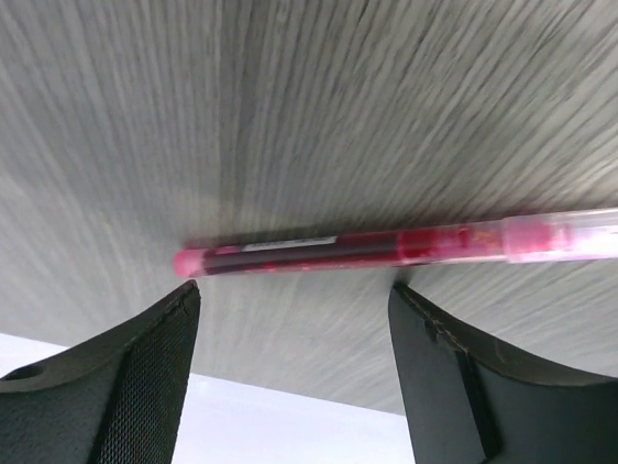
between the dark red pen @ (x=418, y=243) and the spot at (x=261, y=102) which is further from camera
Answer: dark red pen @ (x=418, y=243)
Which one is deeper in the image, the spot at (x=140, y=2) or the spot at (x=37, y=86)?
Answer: spot at (x=37, y=86)
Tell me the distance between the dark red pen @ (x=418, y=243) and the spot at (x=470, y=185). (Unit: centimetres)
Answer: 2.2
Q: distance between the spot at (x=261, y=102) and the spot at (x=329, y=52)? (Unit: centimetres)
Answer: 1.8
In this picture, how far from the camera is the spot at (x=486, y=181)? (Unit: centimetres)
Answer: 9.3
